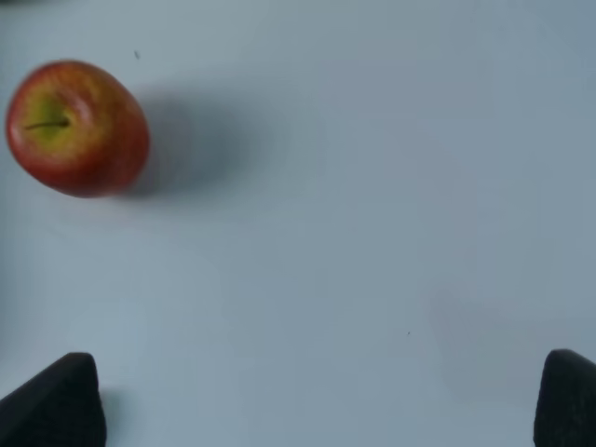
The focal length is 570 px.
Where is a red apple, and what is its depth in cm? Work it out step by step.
Position in the image: (77, 128)
Opposite edges: (50, 187), (107, 73)
Apparent size = sqrt((107 - 50)**2 + (187 - 73)**2) = 127 px
Real size ~ 7.5 cm
Distance = focal length * real size / apparent size = 570 * 7.5 / 127 = 33.7 cm
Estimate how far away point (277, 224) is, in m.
0.396
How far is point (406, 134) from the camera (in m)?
0.405
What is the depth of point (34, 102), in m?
0.324
